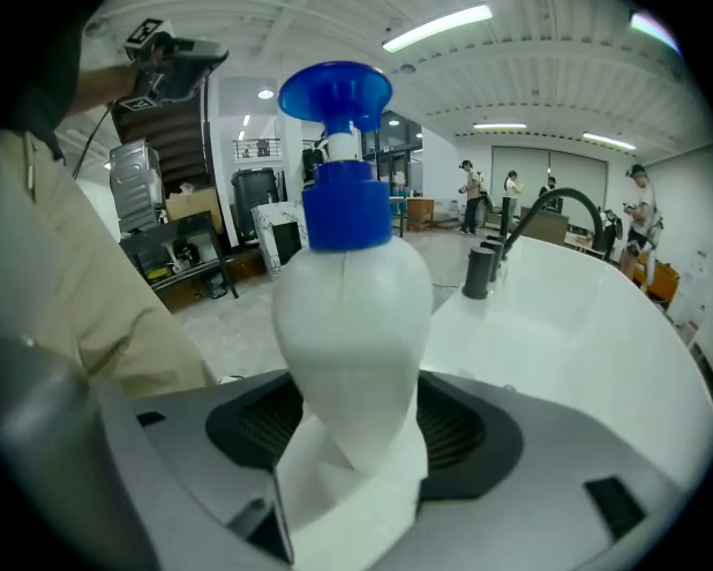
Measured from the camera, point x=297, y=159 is 1.80 m away.
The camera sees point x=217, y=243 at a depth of 1.31 m.
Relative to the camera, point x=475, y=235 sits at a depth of 3.29 m.
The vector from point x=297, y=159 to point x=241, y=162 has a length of 6.14 m.
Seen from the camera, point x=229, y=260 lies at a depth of 1.70 m.
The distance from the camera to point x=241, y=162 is 5.27 m.
